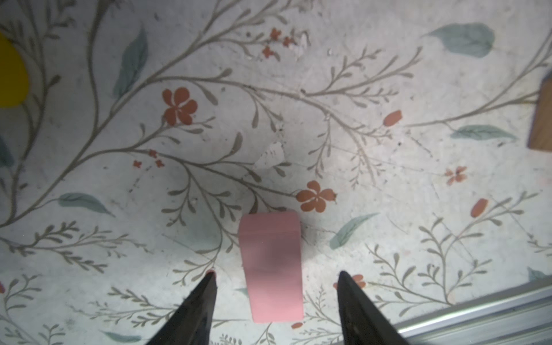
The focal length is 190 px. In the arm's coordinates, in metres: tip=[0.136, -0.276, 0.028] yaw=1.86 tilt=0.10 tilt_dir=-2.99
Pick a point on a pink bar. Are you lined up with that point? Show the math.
Pink bar: pixel (272, 266)
Going straight down, the gripper lands at: (274, 276)
Gap right in the image ≈ -0.001 m
Gap up in the image ≈ 0.006 m
Image right, in the arm's axes = (cos(yaw), sin(yaw)) = (cos(1.86), sin(1.86)) = (-0.285, 0.958)
Image up, in the arm's axes = (-sin(yaw), cos(yaw)) = (-0.958, -0.285)
Move = gap right × image right + gap up × image up = -0.001 × (-0.285, 0.958) + 0.006 × (-0.958, -0.285) = (-0.005, -0.003) m
Target = tip + move = (0.136, -0.276) + (-0.005, -0.003) = (0.131, -0.279) m
Distance to move = √((-0.005)² + (-0.003)²) = 0.006 m
Lined up (within 0.02 m)? 0.006 < 0.02, so yes
